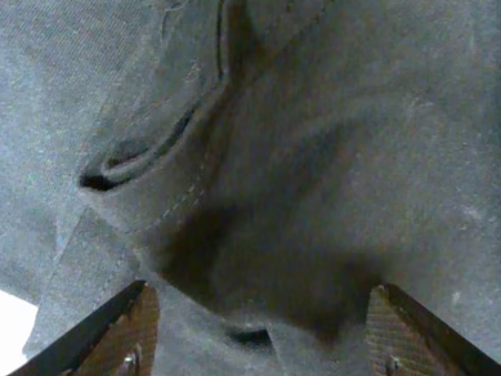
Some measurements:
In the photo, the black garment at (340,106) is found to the right of the gripper.
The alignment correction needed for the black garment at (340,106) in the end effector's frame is 1.9 cm right and 3.9 cm up.
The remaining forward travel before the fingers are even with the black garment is 1 inch.
